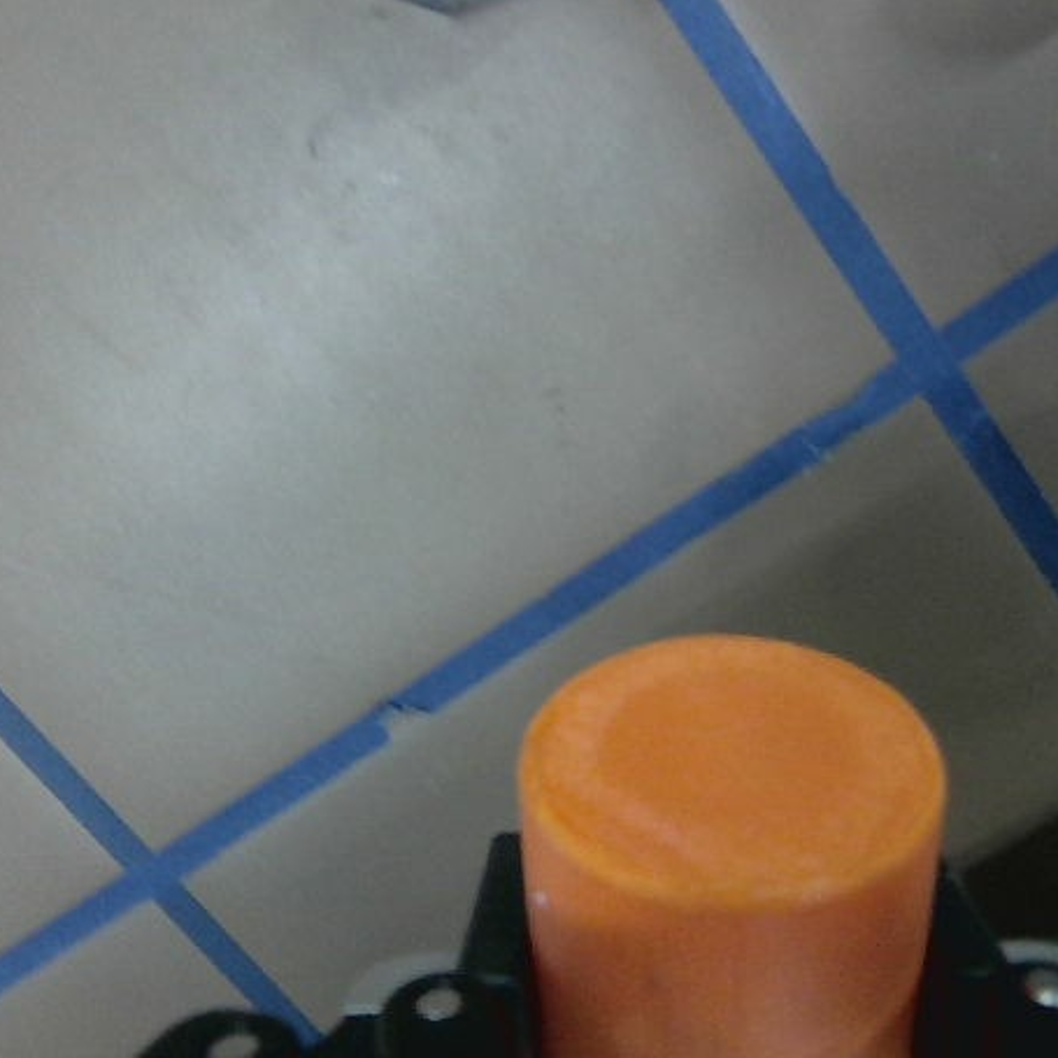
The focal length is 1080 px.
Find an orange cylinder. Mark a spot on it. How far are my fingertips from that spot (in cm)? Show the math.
Where the fingertips would meet: at (706, 891), depth: about 16.0 cm
Orange cylinder: at (733, 791), depth: about 11.9 cm
Ahead = object depth - fingertip depth = 11.9 - 16.0 = -4.1 cm
Right of the fingertips: about 0.0 cm
Down from the fingertips: about -2.6 cm
Distance = sqrt(ahead^2 + right^2 + down^2) = sqrt((-4.1)^2 + 0.0^2 + (-2.6)^2) = 4.9 cm
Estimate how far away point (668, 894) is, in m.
0.11
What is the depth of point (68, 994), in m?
0.30
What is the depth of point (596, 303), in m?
0.24
